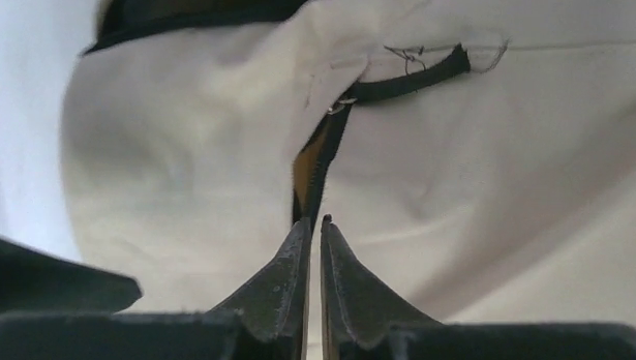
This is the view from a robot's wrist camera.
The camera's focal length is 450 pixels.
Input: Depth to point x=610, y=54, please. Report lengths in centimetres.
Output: 15.7
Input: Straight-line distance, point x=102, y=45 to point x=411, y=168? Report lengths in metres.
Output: 0.185
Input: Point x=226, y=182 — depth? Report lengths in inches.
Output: 9.7
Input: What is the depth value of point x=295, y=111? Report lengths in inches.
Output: 8.8
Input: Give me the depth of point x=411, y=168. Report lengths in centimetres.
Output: 20.6
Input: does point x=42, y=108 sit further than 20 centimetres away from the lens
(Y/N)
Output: Y.
